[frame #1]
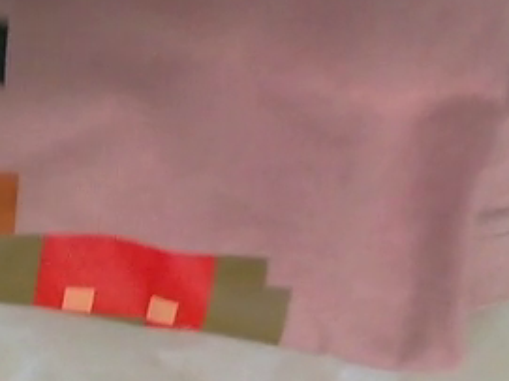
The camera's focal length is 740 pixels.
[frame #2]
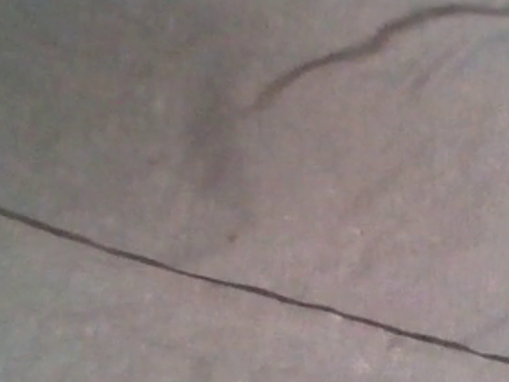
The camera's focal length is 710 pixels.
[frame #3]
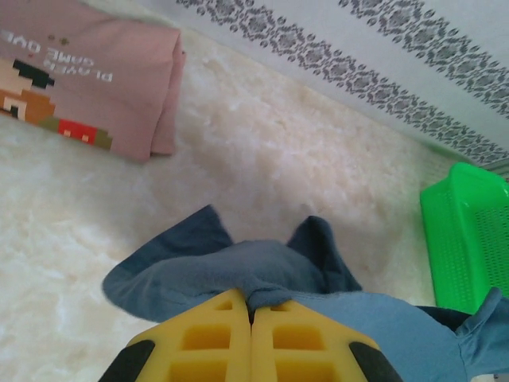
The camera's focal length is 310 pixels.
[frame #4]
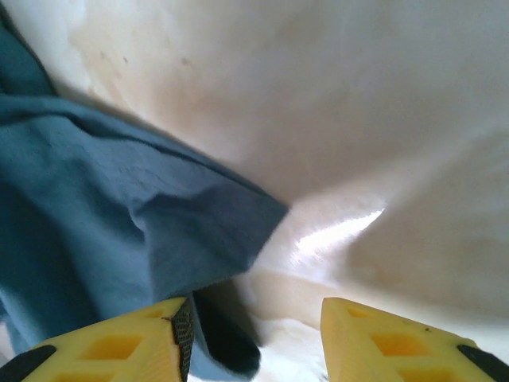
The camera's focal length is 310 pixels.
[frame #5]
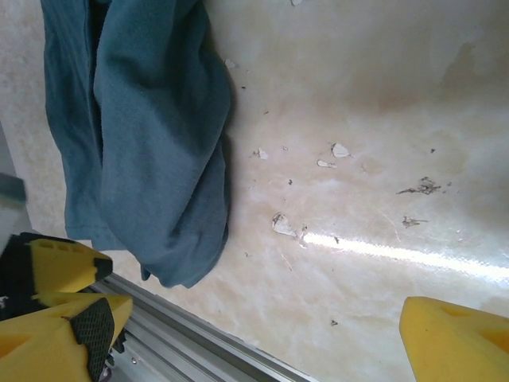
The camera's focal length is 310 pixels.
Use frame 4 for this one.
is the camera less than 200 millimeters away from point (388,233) yes
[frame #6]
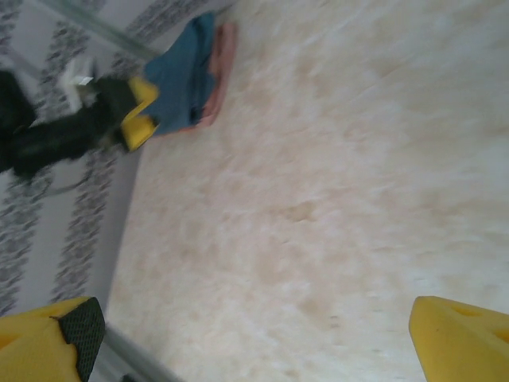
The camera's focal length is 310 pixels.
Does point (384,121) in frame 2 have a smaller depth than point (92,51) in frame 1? no
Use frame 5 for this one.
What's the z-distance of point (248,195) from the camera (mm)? 193 millimeters
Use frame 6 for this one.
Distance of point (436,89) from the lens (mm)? 319 millimeters
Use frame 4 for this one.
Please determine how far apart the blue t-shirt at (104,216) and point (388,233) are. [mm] 110 millimeters
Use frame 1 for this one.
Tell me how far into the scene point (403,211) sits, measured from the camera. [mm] 206 millimeters
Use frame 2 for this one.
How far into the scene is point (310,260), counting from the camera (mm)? 227 millimeters
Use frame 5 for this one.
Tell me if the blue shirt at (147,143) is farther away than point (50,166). no
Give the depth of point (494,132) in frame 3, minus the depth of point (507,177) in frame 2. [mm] 464 millimeters
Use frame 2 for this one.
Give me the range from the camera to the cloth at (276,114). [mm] 227 millimeters
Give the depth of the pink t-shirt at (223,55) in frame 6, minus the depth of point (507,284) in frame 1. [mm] 363 millimeters
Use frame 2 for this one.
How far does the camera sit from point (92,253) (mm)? 203 millimeters
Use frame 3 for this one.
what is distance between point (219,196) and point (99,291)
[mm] 204 millimeters
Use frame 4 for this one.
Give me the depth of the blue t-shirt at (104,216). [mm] 131 millimeters
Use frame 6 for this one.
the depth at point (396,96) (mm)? 348 millimeters
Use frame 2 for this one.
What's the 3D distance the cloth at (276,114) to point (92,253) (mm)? 72 millimeters
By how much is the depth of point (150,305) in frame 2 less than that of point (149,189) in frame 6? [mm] 502 millimeters
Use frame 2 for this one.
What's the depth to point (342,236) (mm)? 231 millimeters
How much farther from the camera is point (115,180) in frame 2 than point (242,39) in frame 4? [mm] 131 millimeters
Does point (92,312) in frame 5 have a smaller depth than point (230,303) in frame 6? yes
